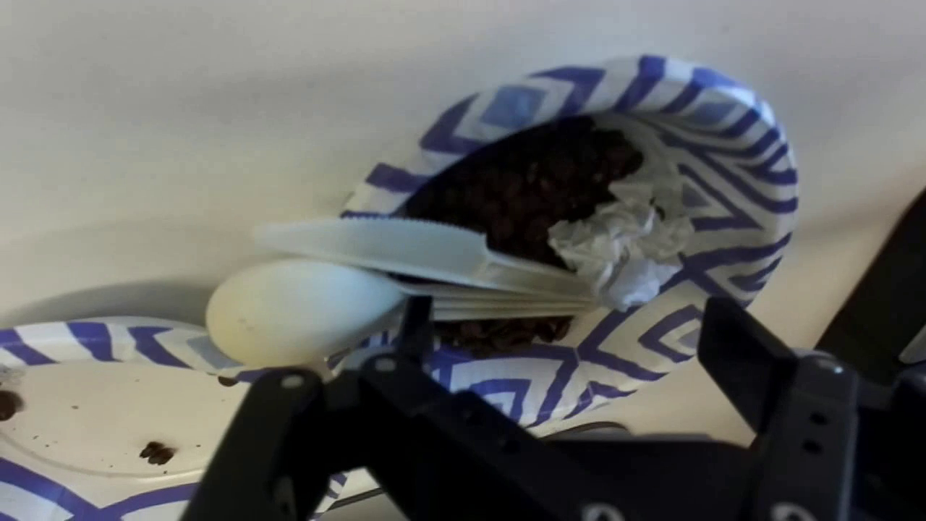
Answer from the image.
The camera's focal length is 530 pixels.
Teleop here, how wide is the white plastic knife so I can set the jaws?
0.6in
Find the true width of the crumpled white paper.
1.5in
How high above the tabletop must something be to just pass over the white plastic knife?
1.5in
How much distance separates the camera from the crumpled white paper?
6.6in
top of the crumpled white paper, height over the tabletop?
1.4in
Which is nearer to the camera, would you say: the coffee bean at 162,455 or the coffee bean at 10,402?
The coffee bean at 10,402
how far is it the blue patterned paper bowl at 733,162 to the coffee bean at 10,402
9.5in
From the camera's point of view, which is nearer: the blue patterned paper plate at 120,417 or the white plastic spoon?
The white plastic spoon
